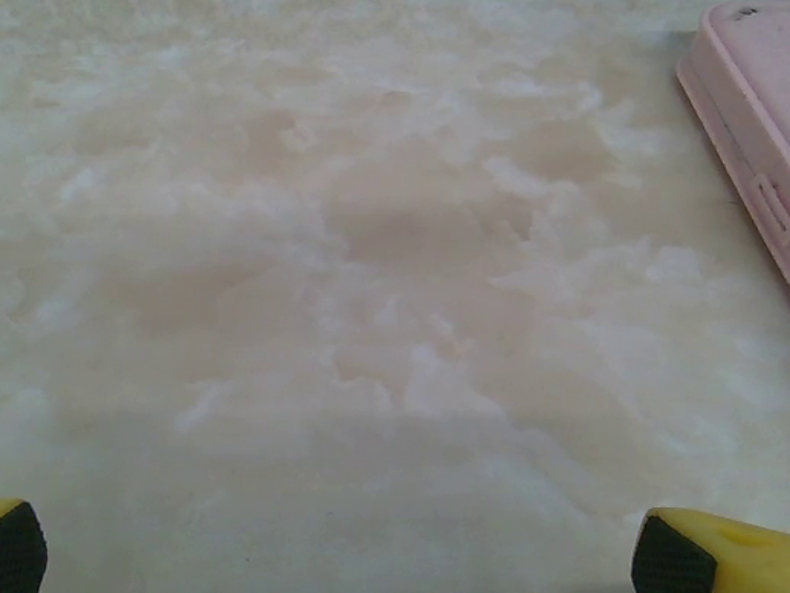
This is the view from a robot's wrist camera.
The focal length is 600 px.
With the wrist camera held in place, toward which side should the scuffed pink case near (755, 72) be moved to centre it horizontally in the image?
left
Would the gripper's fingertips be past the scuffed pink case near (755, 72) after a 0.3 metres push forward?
yes
